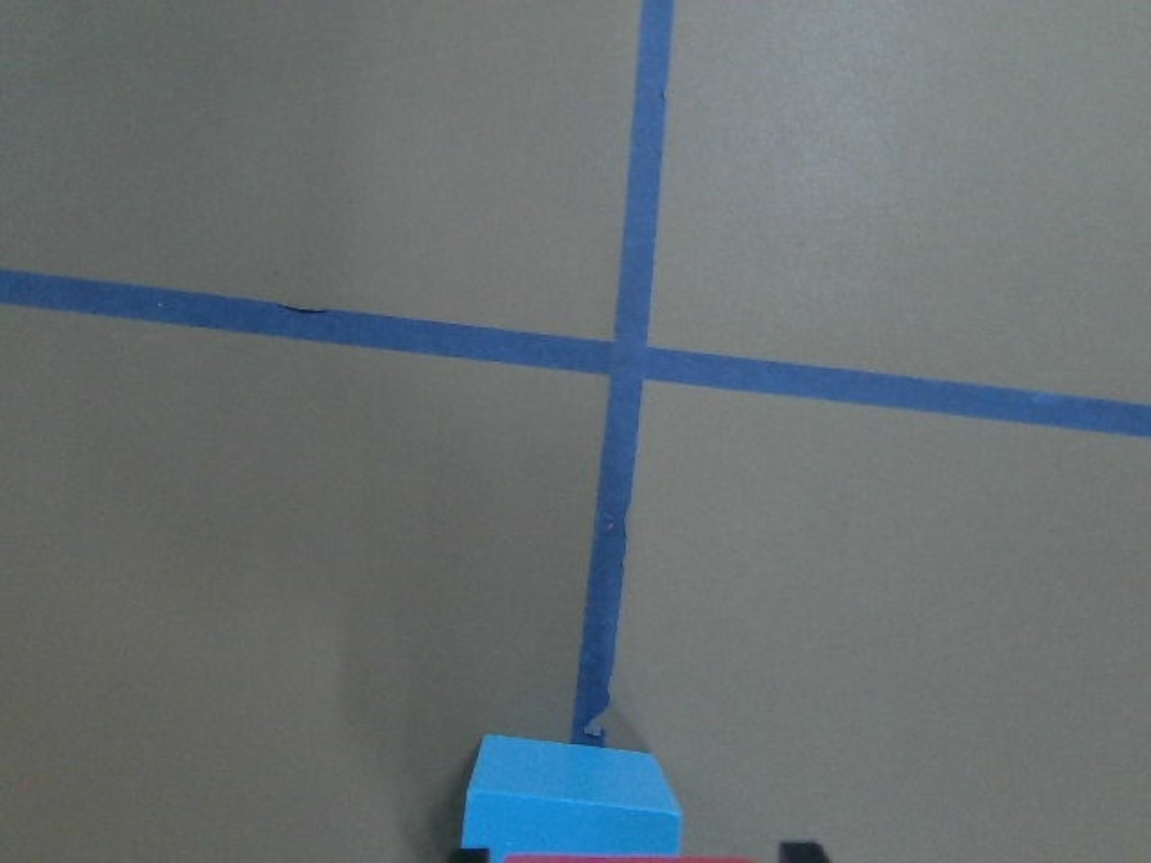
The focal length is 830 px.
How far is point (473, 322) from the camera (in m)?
0.25
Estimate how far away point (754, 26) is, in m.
0.26
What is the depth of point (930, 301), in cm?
25.3
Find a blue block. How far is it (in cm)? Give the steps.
Pixel: (562, 799)
Endpoints: (468, 795), (681, 820)
Size in pixels = sqrt((681 - 468)^2 + (820 - 795)^2) = 214 px
Physical size: about 4.7 cm
Distance from the camera = focal length * physical size / size in pixels = 830 * 4.7 / 214 = 18.2 cm
